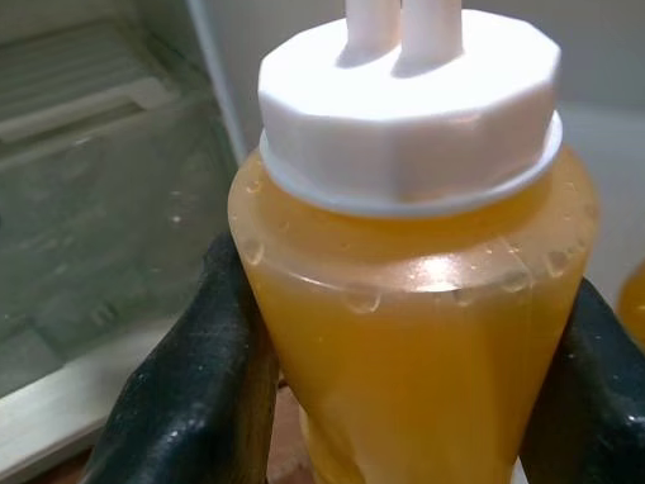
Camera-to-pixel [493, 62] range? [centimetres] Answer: 5.8 cm
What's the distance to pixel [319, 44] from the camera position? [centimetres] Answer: 6.6 cm
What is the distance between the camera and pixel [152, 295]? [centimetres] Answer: 55.5 cm
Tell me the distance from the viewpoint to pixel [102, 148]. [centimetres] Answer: 45.1 cm
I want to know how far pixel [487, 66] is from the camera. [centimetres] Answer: 5.7 cm
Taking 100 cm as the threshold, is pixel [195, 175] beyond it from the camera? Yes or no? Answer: no
